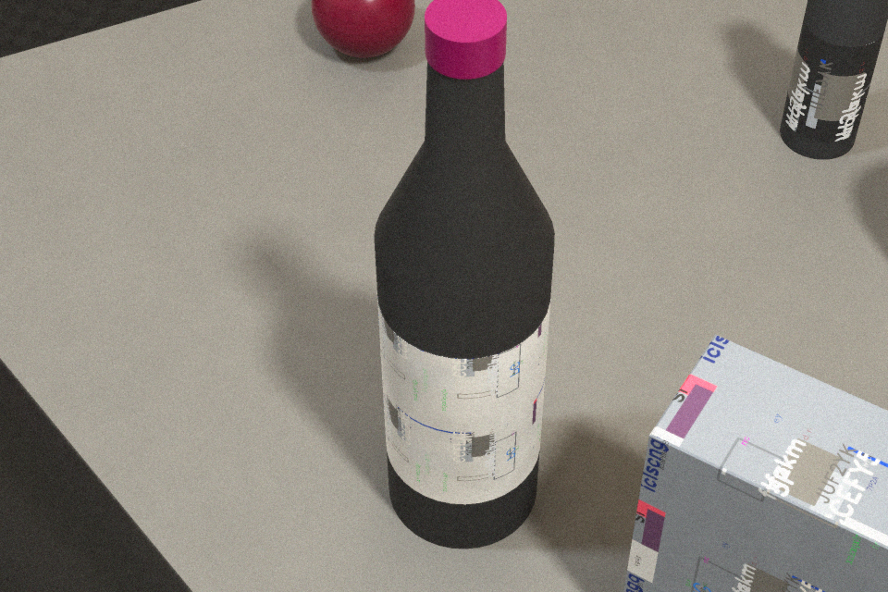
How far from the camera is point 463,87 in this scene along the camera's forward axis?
0.554 meters

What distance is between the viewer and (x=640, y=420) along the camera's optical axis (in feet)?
2.626

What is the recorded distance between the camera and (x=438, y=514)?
28.70 inches

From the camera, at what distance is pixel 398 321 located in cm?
63.7

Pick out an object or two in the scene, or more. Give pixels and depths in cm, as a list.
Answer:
- bottle (463, 299): 60.8 cm

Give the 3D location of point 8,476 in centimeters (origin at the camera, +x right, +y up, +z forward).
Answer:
(-10.5, -4.3, 36.2)

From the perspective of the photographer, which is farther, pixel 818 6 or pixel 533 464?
pixel 818 6

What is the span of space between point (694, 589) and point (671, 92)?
0.412 metres

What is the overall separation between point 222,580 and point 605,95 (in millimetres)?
414

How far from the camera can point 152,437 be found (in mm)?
795

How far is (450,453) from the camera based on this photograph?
0.688m

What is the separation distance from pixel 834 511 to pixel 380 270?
0.206 meters

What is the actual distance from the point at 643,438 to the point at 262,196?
0.281 m

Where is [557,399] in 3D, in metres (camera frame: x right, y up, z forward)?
(0.061, -0.055, 0.810)

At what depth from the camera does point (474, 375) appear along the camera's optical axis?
644mm

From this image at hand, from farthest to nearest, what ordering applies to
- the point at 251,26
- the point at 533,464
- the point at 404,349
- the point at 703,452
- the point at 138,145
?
the point at 251,26, the point at 138,145, the point at 533,464, the point at 404,349, the point at 703,452

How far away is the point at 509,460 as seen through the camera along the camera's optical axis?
702 millimetres

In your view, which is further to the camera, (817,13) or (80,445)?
(817,13)
